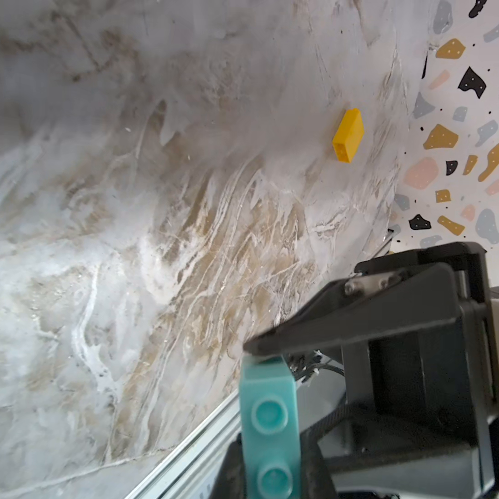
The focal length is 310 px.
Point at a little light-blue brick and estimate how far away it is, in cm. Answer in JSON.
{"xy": [266, 391], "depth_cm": 8.4}
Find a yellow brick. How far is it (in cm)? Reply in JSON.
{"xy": [351, 129], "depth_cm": 32.2}
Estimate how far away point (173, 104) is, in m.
0.169
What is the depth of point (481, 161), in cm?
53.1
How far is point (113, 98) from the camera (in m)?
0.145
